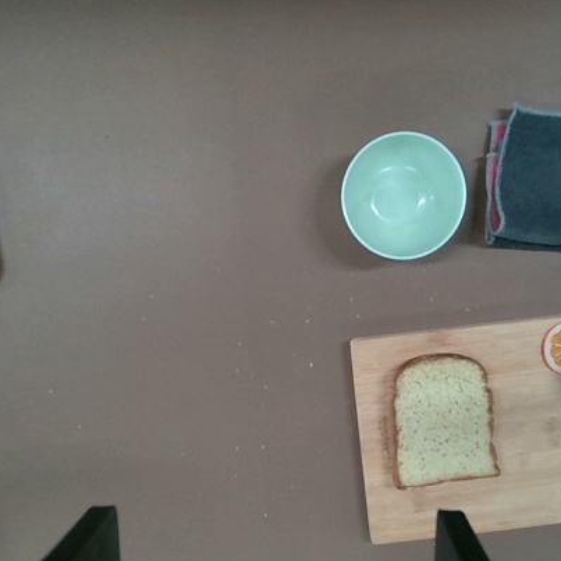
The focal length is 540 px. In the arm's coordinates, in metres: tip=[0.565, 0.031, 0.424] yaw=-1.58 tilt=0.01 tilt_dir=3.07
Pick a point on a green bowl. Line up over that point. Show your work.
Green bowl: pixel (403, 184)
Where the gripper would land: (304, 331)
Error right in the picture ≈ 0.104 m
Error up in the picture ≈ 0.153 m
Picture right, in the arm's axes = (cos(yaw), sin(yaw)) = (cos(-1.58), sin(-1.58)) = (-0.009, -1.000)
Picture up, in the arm's axes = (-sin(yaw), cos(yaw)) = (1.000, -0.009)
Move = error right × picture right + error up × picture up = 0.104 × (-0.009, -1.000) + 0.153 × (1.000, -0.009) = (0.152, -0.105) m
New position = tip + move = (0.565, 0.031) + (0.152, -0.105) = (0.717, -0.074) m
Length of the move = √(0.152² + (-0.105)²) = 0.185 m
Already lined up (within 0.02 m)? 0.185 ≥ 0.02, so no
